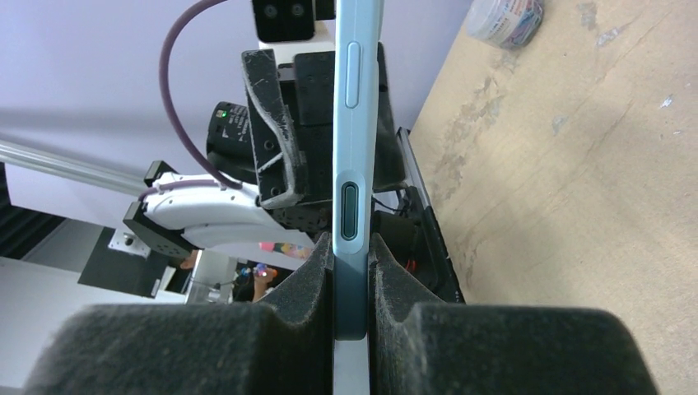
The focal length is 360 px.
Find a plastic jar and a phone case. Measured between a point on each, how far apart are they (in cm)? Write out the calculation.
Plastic jar: at (504, 18), depth ≈ 34.8 cm
Phone case: at (355, 123), depth ≈ 9.5 cm
Offset in the image plane ≈ 21.7 cm
Depth offset = 34.8 - 9.5 = 25.3 cm
Distance = √(offset in the image plane² + depth offset²) = √(21.7² + 25.3²) = 33.3 cm
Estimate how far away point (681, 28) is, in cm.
21.3
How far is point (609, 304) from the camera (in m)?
0.210
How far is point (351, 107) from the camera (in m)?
0.095
